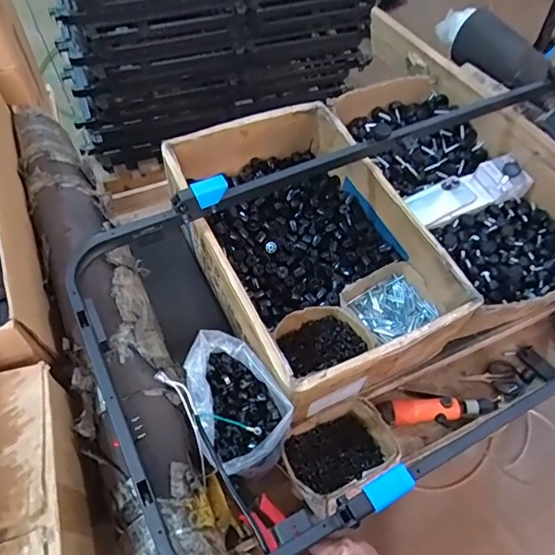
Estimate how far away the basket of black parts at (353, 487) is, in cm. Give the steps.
Edges: (293, 492), (384, 421)
True span across the line of sight ≈ 17.8 cm
Span in the image = √((384 − 293)² + (492 − 421)²) = 115 px
Focal length ≈ 480 px
Depth = focal length × true span ÷ span in the image = 480 × 17.8 ÷ 115 = 74.3 cm
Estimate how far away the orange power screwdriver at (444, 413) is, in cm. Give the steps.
Edges: (376, 406), (497, 407)
True span across the line of sight ≈ 21.4 cm
Span in the image = √((497 − 376)² + (407 − 406)²) = 121 px
Depth = focal length × true span ÷ span in the image = 480 × 21.4 ÷ 121 = 84.9 cm
